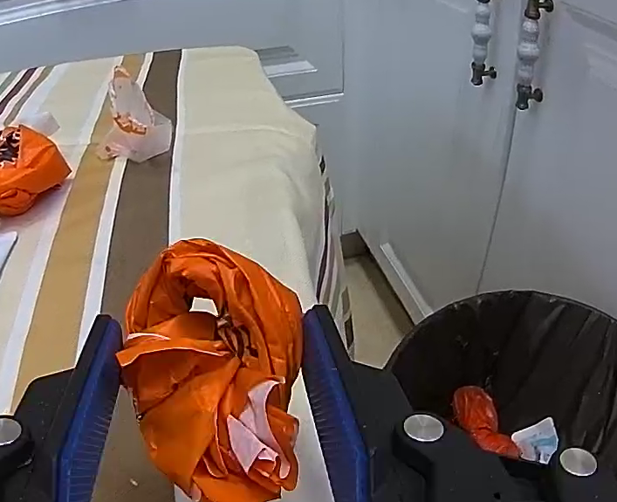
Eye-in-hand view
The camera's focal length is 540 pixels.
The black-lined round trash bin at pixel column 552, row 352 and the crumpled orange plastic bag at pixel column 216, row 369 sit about 44.7 cm from each other.
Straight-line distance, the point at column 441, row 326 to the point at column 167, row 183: 27.7 cm.
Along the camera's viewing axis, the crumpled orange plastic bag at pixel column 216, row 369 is 10.3 cm out.
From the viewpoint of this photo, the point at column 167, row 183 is 29.5 cm away.
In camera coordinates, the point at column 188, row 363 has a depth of 10.1 cm.
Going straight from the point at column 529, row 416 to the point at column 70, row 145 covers 46.5 cm.
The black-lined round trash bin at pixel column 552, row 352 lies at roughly 46.6 cm from the camera.
